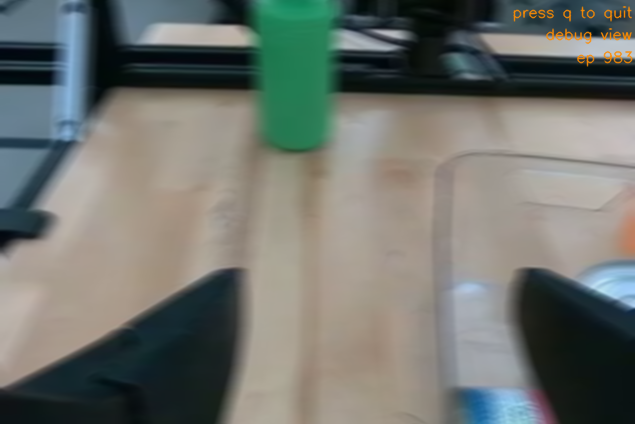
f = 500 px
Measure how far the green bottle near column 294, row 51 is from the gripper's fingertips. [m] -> Approximately 0.341 meters.
